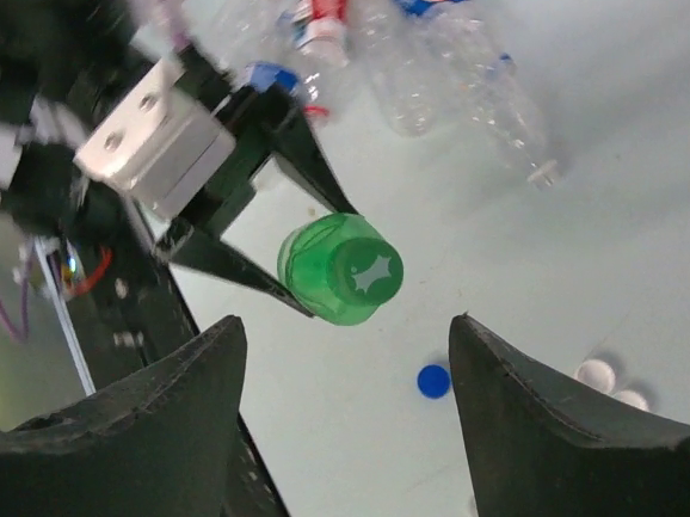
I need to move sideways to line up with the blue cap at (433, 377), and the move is 0.08m right.
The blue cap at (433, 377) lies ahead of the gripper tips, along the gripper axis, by 0.13m.
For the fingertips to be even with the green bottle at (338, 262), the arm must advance 0.06m.
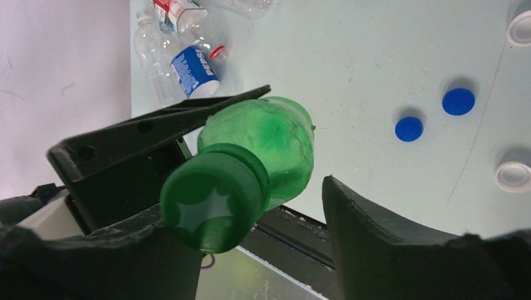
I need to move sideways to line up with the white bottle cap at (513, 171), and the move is 0.26m right.
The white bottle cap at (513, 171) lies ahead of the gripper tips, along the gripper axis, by 0.08m.
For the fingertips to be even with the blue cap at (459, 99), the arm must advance 0.15m.
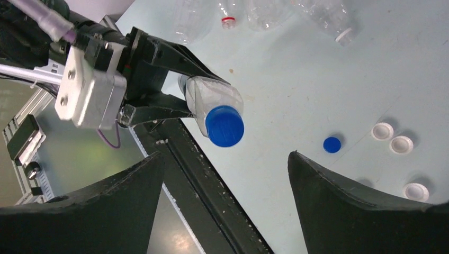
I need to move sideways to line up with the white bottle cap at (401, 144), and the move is 0.30m right.
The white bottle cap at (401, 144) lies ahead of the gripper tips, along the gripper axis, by 0.14m.
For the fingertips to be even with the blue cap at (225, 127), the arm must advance 0.03m.
